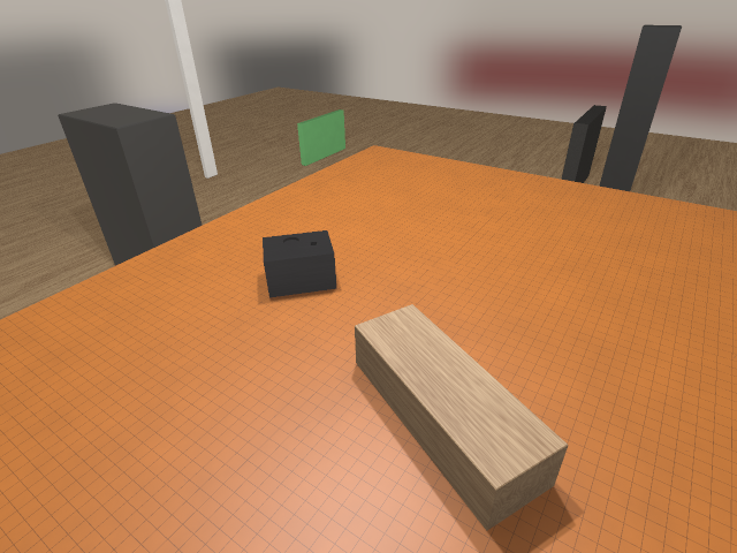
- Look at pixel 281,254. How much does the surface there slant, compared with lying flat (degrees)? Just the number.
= 2
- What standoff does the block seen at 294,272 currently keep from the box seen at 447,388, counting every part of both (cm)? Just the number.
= 16.2
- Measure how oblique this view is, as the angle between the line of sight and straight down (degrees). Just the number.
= 57
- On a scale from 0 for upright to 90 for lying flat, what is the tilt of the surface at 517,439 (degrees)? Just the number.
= 90
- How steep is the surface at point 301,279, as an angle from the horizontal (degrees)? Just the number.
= 90
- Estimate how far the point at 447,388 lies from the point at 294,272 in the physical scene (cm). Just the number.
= 31.8
